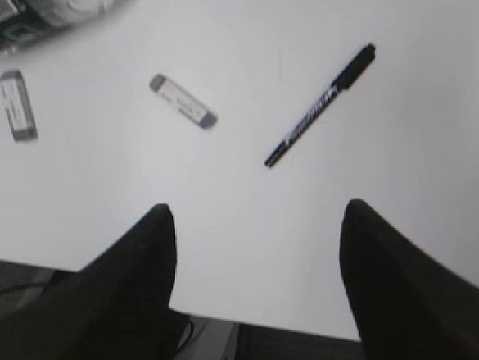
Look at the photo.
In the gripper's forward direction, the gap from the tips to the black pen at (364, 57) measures 23.2 cm.
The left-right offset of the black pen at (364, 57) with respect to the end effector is 9.1 cm to the right.
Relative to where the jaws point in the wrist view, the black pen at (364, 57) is 0.5 cm up.
